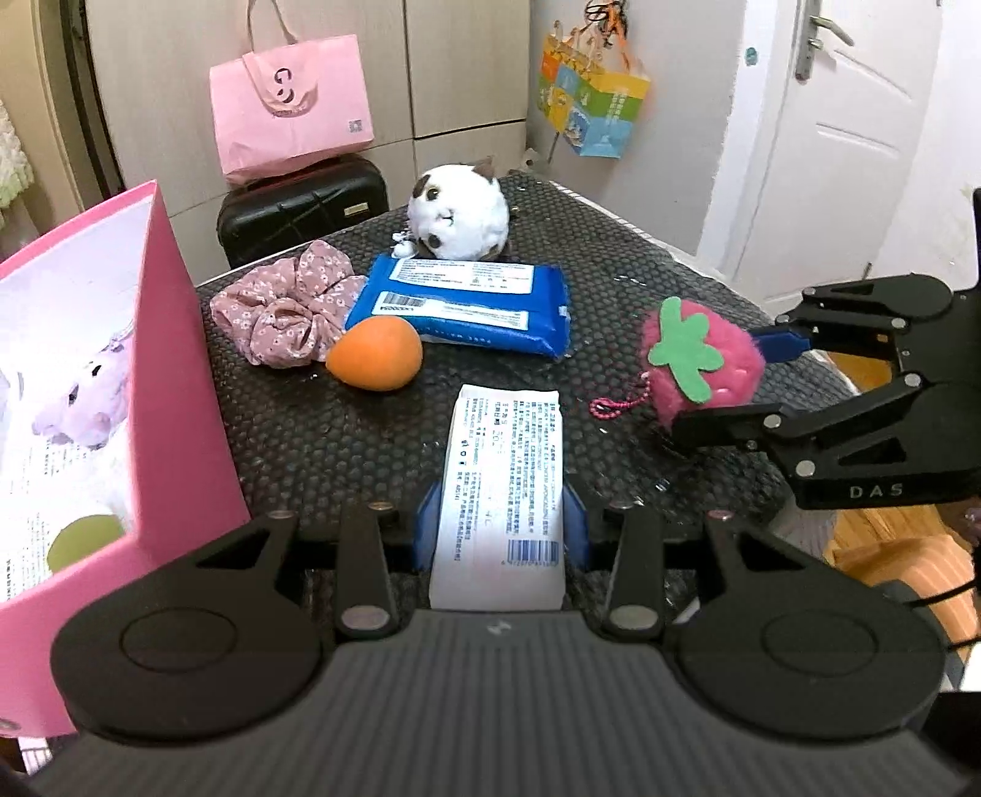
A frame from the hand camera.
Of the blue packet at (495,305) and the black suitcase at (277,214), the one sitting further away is the black suitcase.
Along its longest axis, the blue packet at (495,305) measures 128 mm.
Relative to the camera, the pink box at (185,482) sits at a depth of 118 mm.
